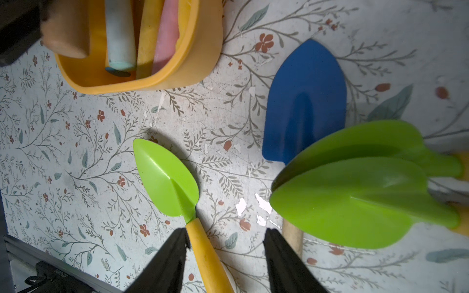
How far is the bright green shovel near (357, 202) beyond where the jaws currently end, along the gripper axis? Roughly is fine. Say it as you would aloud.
three centimetres

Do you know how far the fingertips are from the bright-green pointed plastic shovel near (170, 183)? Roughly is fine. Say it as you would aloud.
thirteen centimetres

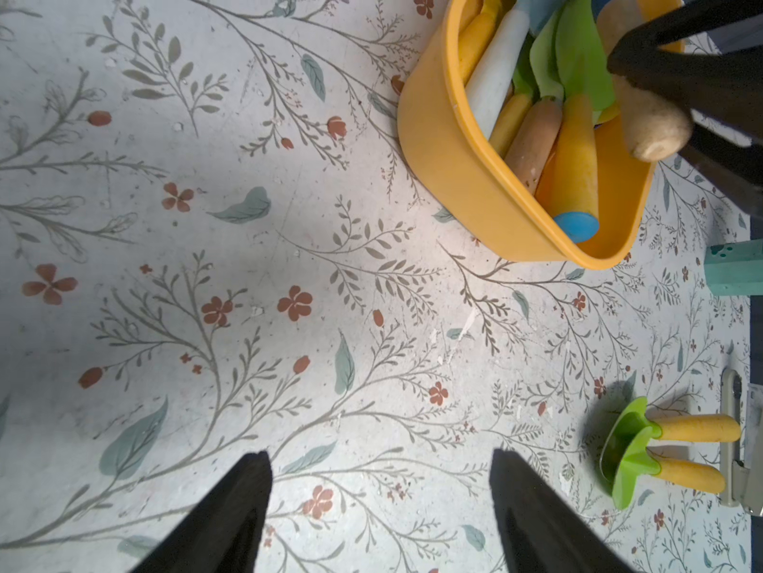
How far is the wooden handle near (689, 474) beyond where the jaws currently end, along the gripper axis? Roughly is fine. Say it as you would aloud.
fourteen centimetres

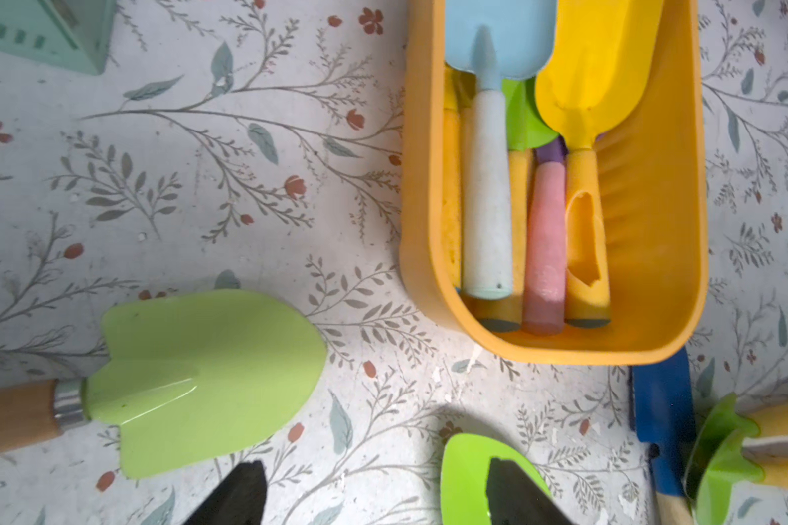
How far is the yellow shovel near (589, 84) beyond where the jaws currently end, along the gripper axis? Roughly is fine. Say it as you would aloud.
eighteen centimetres

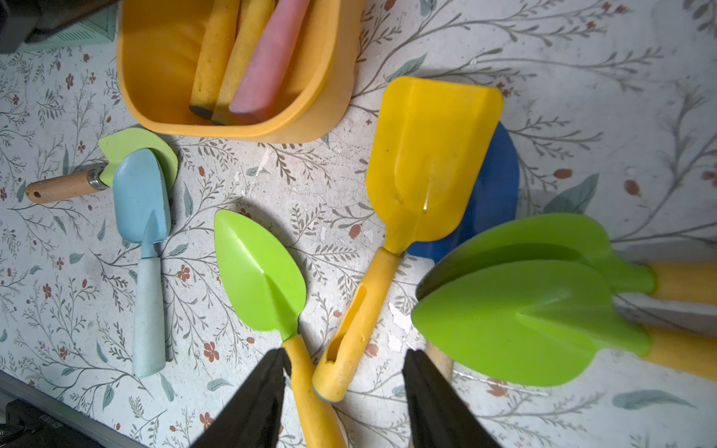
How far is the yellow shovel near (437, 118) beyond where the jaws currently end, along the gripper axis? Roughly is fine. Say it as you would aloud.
ten centimetres

